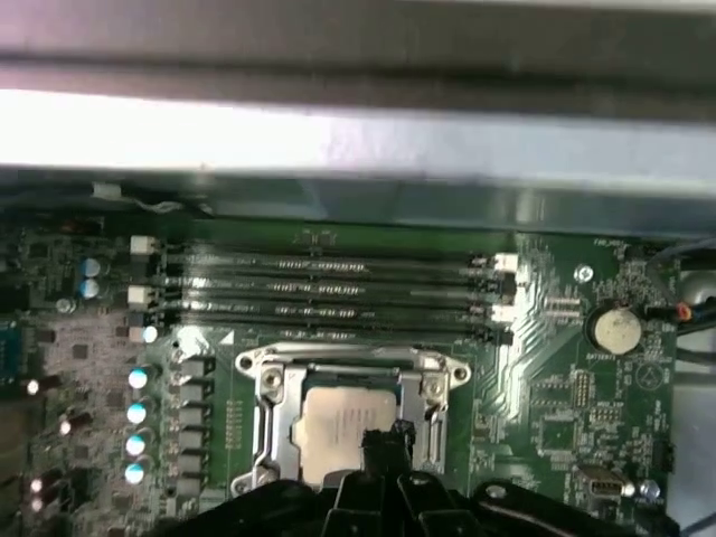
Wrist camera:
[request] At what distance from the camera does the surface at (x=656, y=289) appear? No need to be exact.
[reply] Close to 8 in.
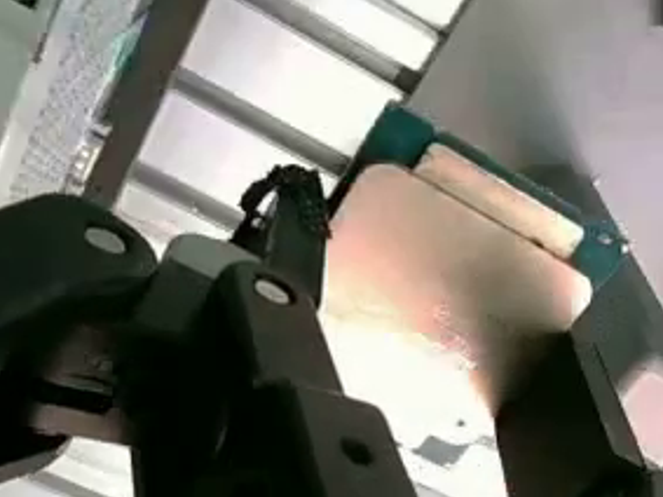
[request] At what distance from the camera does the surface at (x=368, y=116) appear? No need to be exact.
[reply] Close to 14 in.
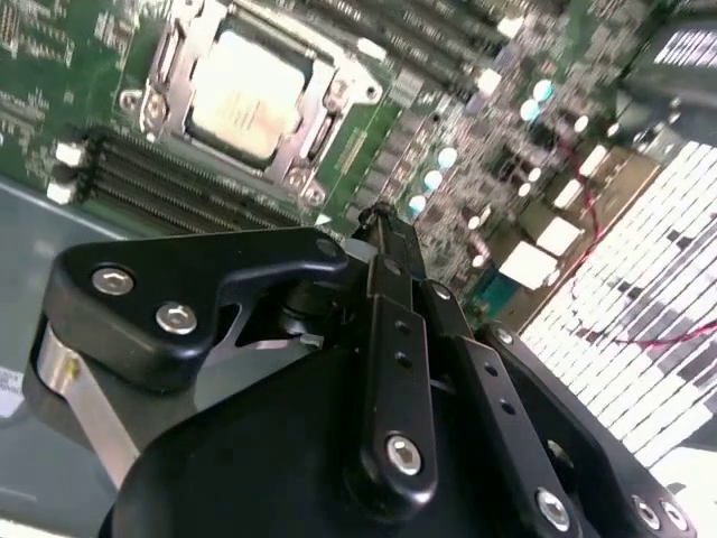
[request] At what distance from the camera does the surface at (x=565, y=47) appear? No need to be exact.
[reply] Close to 8 in.
